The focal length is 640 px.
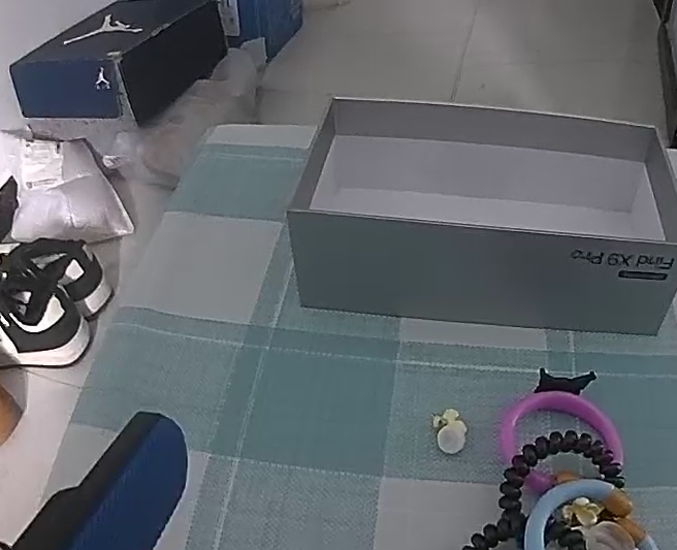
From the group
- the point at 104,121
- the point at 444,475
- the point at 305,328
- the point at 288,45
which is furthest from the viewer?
the point at 288,45

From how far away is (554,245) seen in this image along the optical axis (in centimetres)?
25.8

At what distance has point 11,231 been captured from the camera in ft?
3.296

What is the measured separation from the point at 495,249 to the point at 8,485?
72.3cm

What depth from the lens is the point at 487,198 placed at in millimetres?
361

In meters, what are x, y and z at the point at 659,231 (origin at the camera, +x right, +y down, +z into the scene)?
(0.160, -0.021, 0.290)

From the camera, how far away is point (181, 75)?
1.061 m

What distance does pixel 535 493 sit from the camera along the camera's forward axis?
0.241 meters

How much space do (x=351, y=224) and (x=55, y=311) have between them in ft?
2.162

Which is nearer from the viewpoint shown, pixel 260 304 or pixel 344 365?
pixel 344 365

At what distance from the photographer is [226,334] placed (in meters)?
0.310

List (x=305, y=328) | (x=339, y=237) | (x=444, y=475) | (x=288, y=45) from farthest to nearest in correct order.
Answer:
(x=288, y=45)
(x=305, y=328)
(x=339, y=237)
(x=444, y=475)

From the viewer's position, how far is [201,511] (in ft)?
0.809

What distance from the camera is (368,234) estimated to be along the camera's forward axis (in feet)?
0.901

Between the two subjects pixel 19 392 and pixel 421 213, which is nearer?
pixel 421 213

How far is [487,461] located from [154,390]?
15.5 cm

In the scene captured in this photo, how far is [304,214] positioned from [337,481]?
113 millimetres

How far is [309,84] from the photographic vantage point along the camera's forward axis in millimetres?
1339

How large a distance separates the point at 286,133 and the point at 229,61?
2.769ft

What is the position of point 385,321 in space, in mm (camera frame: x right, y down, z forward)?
(23, 23, 310)

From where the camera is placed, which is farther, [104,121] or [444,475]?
[104,121]

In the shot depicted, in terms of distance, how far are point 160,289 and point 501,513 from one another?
0.205m

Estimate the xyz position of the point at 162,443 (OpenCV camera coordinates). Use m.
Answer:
(-0.031, 0.029, 0.106)
